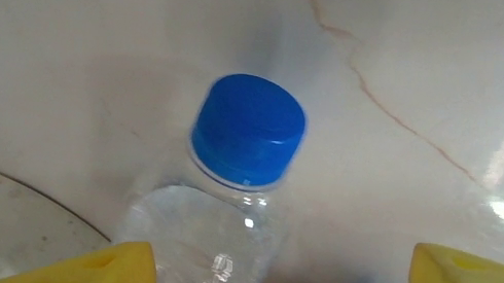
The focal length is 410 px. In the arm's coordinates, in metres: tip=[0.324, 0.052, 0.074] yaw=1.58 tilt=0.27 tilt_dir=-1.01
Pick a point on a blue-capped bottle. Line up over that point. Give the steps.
Blue-capped bottle: pixel (220, 221)
Spot straight below the gripper: (321, 121)
Offset right in the picture: about -0.022 m
Offset up in the picture: about -0.012 m
Picture right, in the arm's axes = (cos(yaw), sin(yaw)) = (cos(1.58), sin(1.58)) = (-0.009, 1.000)
Picture up, in the arm's axes = (-sin(yaw), cos(yaw)) = (-1.000, -0.009)
Move = offset right * picture right + offset up * picture up = -0.022 * (-0.009, 1.000) + (-0.012) * (-1.000, -0.009) = (0.012, -0.022) m
Goal = tip + move = (0.324, 0.052) + (0.012, -0.022) = (0.336, 0.030) m
Length of the move = sqrt(0.012^2 + (-0.022)^2) = 0.025 m
Lined up before the move (within 0.02 m)? 0.025 >= 0.02, so no
